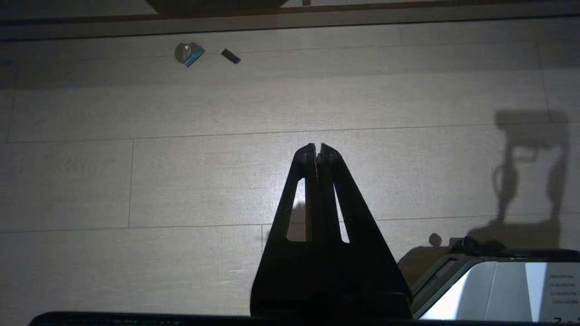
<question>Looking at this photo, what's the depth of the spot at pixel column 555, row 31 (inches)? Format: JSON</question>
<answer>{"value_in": 27}</answer>
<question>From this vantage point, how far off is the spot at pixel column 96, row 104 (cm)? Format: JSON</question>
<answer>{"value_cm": 68}</answer>
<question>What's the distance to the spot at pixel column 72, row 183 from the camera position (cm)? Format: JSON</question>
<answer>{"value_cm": 65}</answer>
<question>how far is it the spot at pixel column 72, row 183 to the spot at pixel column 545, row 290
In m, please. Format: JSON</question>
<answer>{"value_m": 0.86}</answer>
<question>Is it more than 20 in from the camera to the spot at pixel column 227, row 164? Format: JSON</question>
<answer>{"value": true}</answer>
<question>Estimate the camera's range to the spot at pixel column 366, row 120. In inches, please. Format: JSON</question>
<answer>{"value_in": 26}</answer>
